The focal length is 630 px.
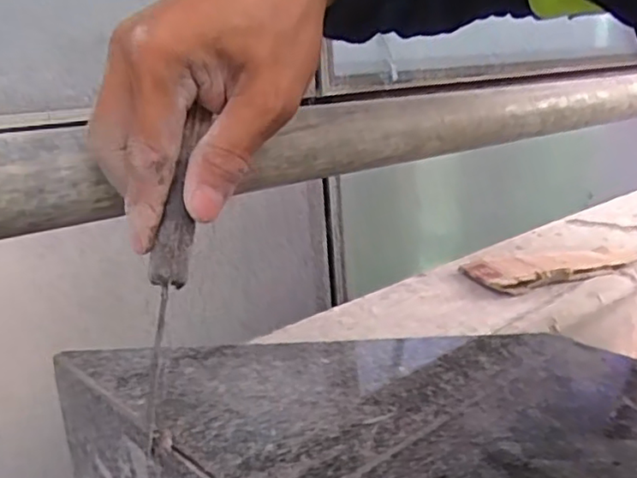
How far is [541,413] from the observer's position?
0.28 metres

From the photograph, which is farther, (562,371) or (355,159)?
(355,159)

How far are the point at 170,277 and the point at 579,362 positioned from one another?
0.683 feet

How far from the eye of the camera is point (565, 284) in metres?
0.50

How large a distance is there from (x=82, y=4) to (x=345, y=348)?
423 millimetres

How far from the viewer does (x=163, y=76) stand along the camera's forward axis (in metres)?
0.24

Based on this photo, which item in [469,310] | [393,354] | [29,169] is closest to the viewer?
[29,169]

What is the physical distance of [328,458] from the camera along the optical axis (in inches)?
10.10

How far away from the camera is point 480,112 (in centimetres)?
50.9

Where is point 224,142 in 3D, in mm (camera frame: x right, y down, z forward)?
(-39, -40, 264)

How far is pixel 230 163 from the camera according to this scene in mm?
266

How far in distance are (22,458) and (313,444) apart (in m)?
0.45

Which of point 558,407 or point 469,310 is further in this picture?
point 469,310

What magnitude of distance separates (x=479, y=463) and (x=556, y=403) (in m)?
0.06

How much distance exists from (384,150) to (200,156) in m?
0.19

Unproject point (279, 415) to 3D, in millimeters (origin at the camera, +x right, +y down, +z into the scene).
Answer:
(-18, 83, 296)

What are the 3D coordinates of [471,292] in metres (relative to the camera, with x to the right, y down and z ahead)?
(0.122, 0.043, 0.505)

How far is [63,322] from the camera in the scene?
2.031 ft

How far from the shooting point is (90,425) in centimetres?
36.5

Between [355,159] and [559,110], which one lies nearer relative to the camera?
[355,159]

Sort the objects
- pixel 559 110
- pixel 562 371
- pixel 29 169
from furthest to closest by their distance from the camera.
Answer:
pixel 559 110 → pixel 562 371 → pixel 29 169

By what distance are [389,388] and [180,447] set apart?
0.341 ft

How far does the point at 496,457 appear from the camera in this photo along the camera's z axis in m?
0.25
